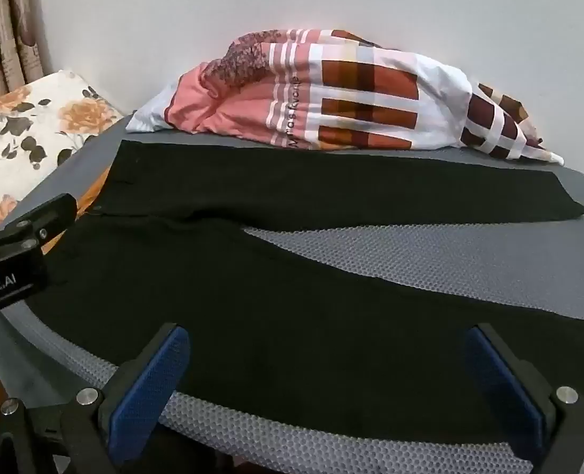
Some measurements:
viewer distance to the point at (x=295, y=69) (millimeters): 533
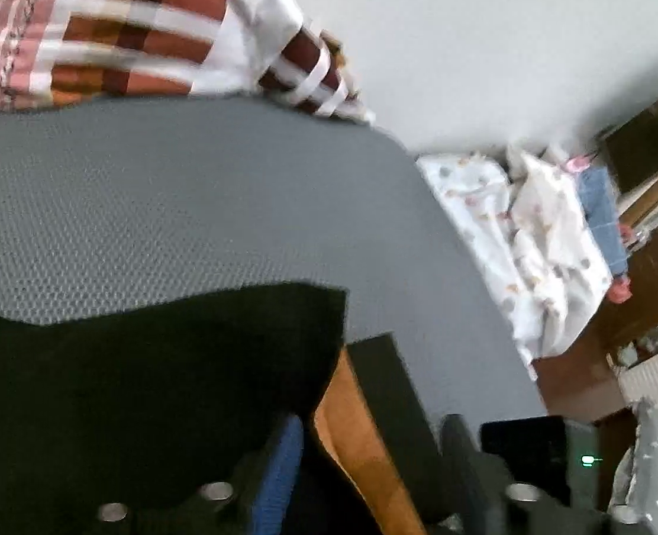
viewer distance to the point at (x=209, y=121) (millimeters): 371
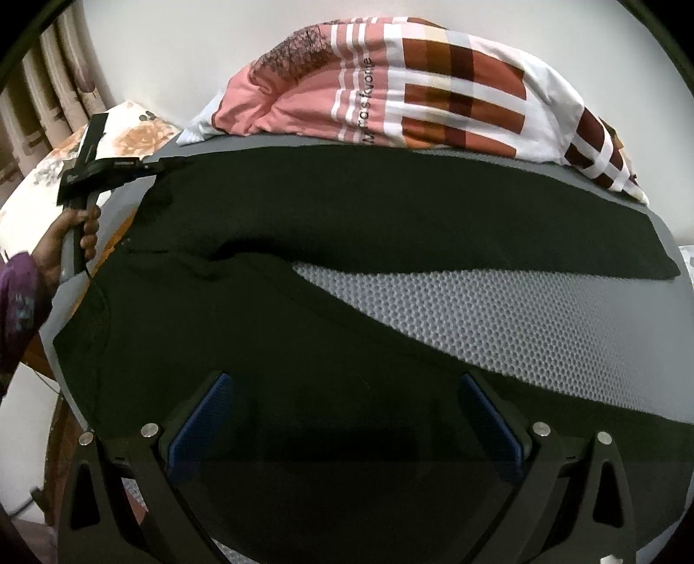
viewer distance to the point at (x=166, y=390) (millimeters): 168
